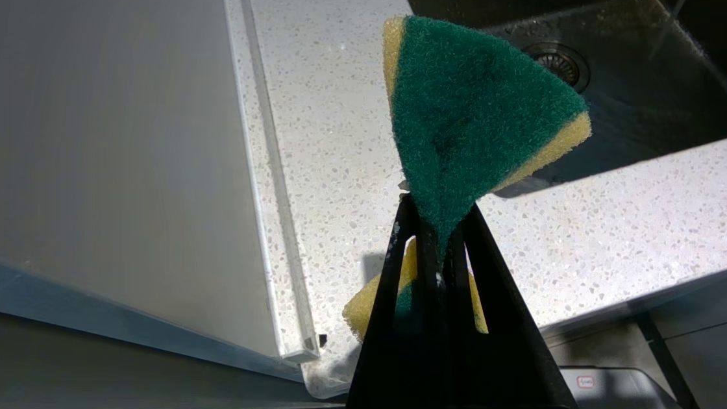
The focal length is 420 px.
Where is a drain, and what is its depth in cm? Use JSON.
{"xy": [555, 56], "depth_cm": 68.5}
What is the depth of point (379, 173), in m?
0.35
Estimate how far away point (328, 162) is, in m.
0.36
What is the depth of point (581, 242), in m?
0.32
